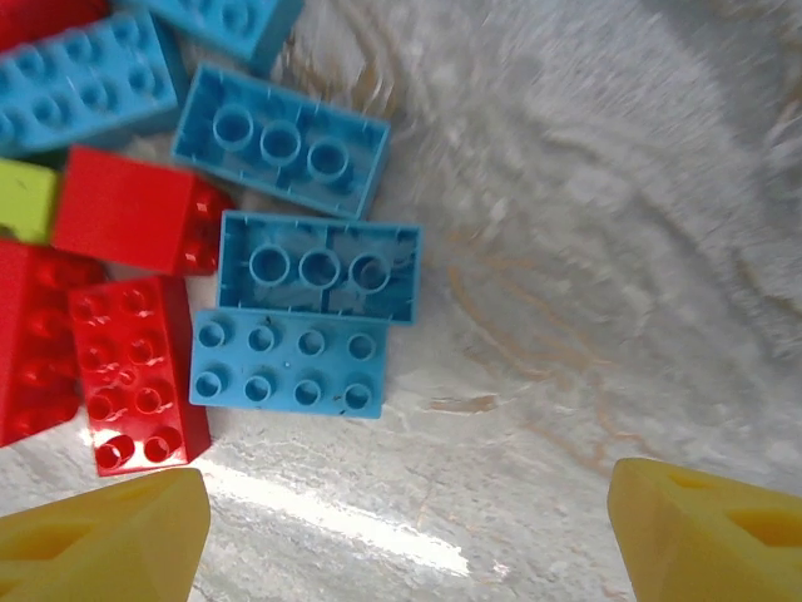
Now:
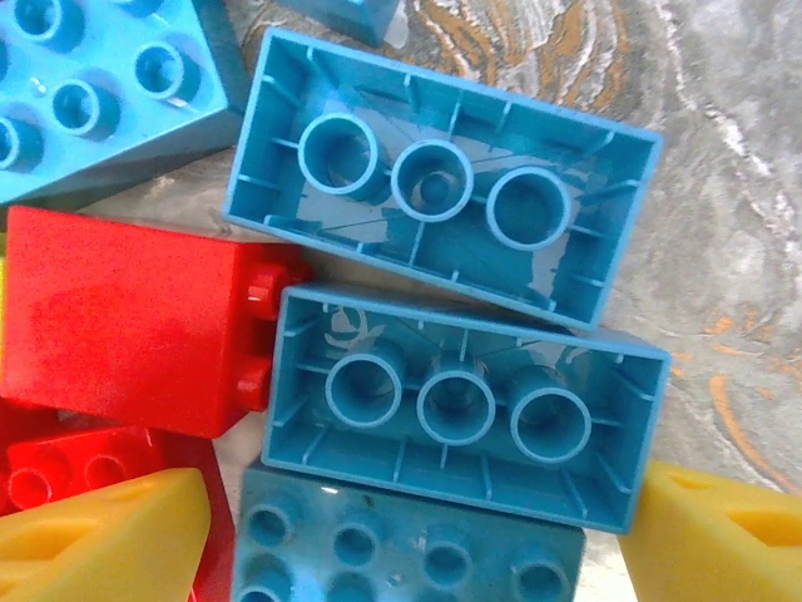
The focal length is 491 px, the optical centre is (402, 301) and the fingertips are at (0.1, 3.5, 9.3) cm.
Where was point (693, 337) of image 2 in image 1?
[438, 245]
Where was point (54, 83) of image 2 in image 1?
[81, 81]
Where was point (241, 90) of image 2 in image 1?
[185, 93]
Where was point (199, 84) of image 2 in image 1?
[162, 87]
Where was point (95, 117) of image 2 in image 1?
[104, 99]
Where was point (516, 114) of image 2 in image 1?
[326, 113]
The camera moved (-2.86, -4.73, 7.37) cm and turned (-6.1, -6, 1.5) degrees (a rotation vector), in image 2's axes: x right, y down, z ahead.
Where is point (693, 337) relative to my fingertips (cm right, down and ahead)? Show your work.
Same point in image 1: (438, 245)
Lens distortion: small
With the camera's turn undone = (438, 245) rotated by (6.1, 6, -1.5) degrees = (489, 188)
Shift in x = 489 - 693 = -204 px
Pixels from centre = 489 - 402 = 87 px
Depth = (focal length * move right - pixels from centre * move ahead) / shift = (491 * (-2.86) - 87 * 7.37) / (-204) = (-1404.26 - 641.19) / (-204) = -2045.45 / (-204) = 10.0 cm
Right of the camera = (x - centre x) * depth / focal length = (693 - 402) * 10.0 / 491 = 5.9 cm
Down from the camera = (y - centre y) * depth / focal length = (337 - 301) * 10.0 / 491 = 0.7 cm
From the fingertips = (right, down, depth) - fingertips = (5.9, 0.7, 10.0) - (0.1, 3.5, 9.3) = (5.8, -2.8, 0.7) cm
If I closed now, would that point be between the fingertips? no
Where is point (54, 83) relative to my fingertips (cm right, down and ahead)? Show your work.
Same point in image 1: (81, 81)
Lens distortion: small
With the camera's turn undone = (81, 81) rotated by (6.1, 6, -1.5) degrees = (129, 39)
Shift in x = 129 - 54 = 75 px
Pixels from centre = 129 - 402 = -273 px
Depth = (focal length * move right - pixels from centre * move ahead) / shift = (491 * (-2.86) - (-273) * 7.37) / 75 = (-1404.26 - (-2012.01)) / 75 = 607.75 / 75 = 8.1 cm
Right of the camera = (x - centre x) * depth / focal length = (54 - 402) * 8.1 / 491 = -5.7 cm
Down from the camera = (y - centre y) * depth / focal length = (83 - 301) * 8.1 / 491 = -3.6 cm
From the fingertips = (right, down, depth) - fingertips = (-5.7, -3.6, 8.1) - (0.1, 3.5, 9.3) = (-5.8, -7.1, -1.2) cm
If I closed now, would that point be between the fingertips? no
